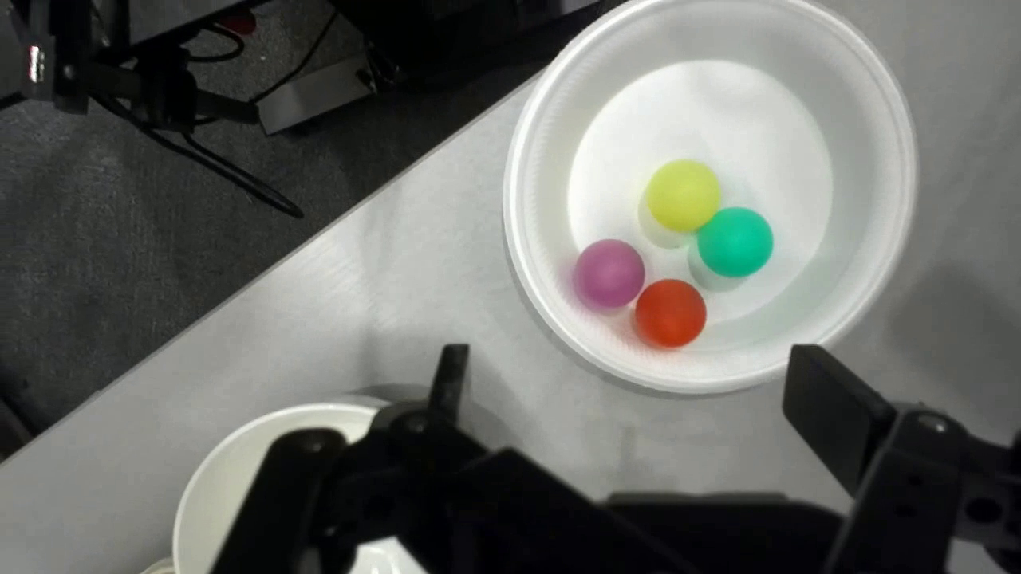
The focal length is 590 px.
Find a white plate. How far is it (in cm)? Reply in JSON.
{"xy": [762, 112], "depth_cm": 33.6}
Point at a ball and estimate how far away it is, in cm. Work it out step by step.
Location: (736, 241)
Opposite edges: (708, 269), (762, 218)
Span in the image = √((762 − 708)² + (269 − 218)²) = 74 px
Actual span ≈ 3.9 cm
Distance = focal length × actual span ÷ span in the image = 590 × 3.9 ÷ 74 = 31.1 cm
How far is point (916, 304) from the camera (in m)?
0.36
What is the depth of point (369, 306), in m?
0.36
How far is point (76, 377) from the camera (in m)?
1.18
